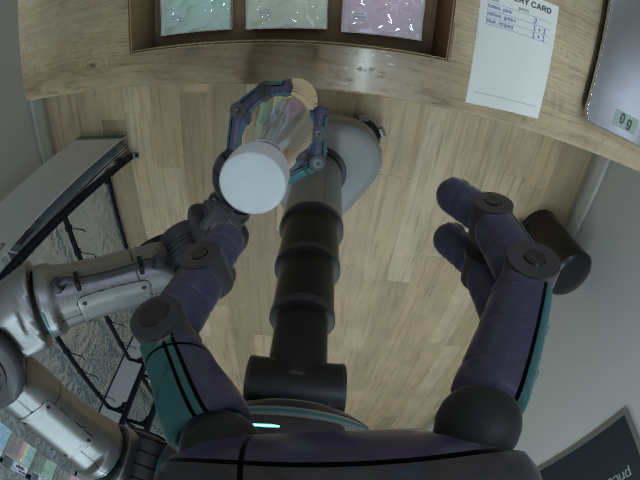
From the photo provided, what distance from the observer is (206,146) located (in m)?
1.273

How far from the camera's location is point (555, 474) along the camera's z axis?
1.040 metres

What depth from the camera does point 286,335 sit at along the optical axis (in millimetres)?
477

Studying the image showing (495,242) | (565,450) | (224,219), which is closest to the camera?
(495,242)

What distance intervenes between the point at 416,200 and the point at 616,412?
1.349m

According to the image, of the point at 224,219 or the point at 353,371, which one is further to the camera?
the point at 353,371

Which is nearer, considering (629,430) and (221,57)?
(221,57)

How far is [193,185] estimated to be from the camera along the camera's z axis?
4.536 ft

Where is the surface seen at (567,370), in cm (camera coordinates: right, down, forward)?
(125.6, 66.2, 123.2)

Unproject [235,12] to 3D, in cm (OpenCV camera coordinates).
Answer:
(-8.8, -23.7, 27.5)

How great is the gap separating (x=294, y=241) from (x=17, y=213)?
0.972 metres

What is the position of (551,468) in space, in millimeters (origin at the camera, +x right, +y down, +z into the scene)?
(1191, 1176, 1086)

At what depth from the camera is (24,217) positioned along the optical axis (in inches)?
29.45

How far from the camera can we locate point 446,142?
1221mm

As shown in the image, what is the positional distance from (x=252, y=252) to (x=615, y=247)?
1748 mm

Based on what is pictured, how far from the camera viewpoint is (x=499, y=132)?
117.3cm

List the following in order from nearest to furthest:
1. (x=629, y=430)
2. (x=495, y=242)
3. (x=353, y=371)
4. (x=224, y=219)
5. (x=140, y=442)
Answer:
1. (x=495, y=242)
2. (x=224, y=219)
3. (x=140, y=442)
4. (x=629, y=430)
5. (x=353, y=371)

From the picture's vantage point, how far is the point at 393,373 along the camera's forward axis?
221.0 cm

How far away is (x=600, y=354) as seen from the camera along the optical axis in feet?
3.392

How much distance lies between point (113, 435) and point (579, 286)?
5.981 feet

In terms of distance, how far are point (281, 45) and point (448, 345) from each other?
2.132 meters

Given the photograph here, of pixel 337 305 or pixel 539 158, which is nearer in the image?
pixel 539 158

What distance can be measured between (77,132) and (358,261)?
1545mm
